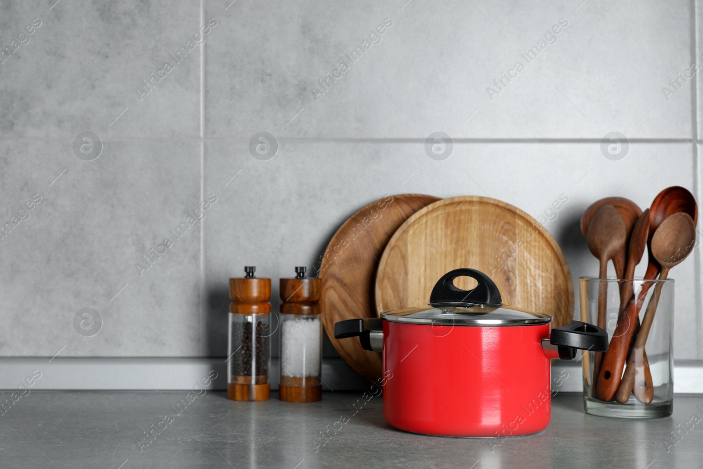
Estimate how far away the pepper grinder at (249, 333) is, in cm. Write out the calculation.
Edges: (251, 265), (248, 400)
Real size parallel to the image plane ≈ 22.6 cm
Size in pixels = √((251 - 248)² + (400 - 265)²) = 135 px
Focal length ≈ 570 px
Depth = focal length · real size / size in pixels = 570 · 22.6 / 135 = 95.4 cm
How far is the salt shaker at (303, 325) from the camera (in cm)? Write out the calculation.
Edges: (301, 266), (300, 402)
Real size parallel to the image plane ≈ 22.6 cm
Size in pixels = √((301 - 300)² + (402 - 266)²) = 136 px
Depth = focal length · real size / size in pixels = 570 · 22.6 / 136 = 94.7 cm
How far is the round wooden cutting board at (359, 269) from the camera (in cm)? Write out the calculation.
Edges: (421, 194), (361, 376)
Real size parallel to the image plane ≈ 34.8 cm
Size in pixels = √((421 - 361)² + (376 - 194)²) = 192 px
Depth = focal length · real size / size in pixels = 570 · 34.8 / 192 = 103.3 cm
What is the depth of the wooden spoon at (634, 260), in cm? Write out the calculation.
Edges: (647, 209), (619, 314)
Real size parallel to the image plane ≈ 17.3 cm
Size in pixels = √((647 - 619)² + (314 - 209)²) = 109 px
Depth = focal length · real size / size in pixels = 570 · 17.3 / 109 = 90.5 cm
